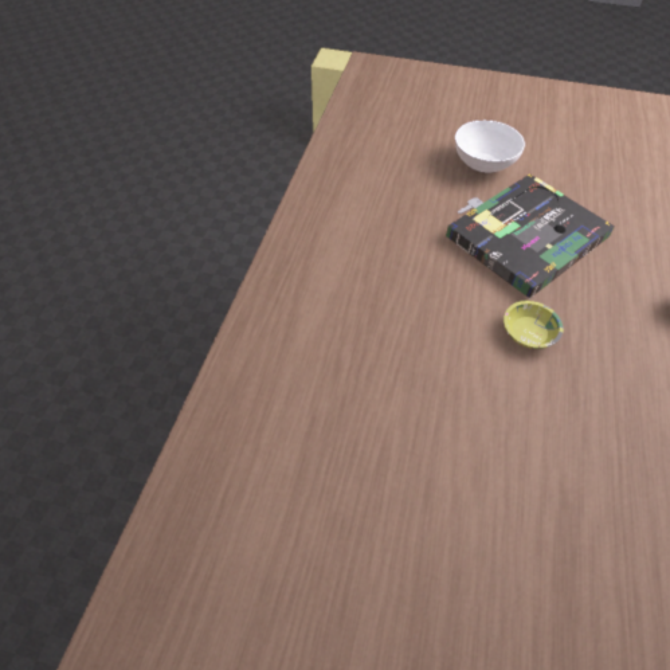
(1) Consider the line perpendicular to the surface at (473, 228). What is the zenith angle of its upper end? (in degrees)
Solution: 0°
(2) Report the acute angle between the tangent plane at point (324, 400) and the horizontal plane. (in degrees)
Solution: 0°
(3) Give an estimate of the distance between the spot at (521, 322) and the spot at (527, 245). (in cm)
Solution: 12.9 centimeters
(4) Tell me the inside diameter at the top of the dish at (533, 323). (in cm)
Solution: 6.6 centimeters
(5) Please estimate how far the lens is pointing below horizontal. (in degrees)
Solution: 54°
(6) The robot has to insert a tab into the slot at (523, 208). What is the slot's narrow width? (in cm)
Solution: 5.1 centimeters
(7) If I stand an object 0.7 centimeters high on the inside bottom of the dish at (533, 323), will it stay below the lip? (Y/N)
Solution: Y
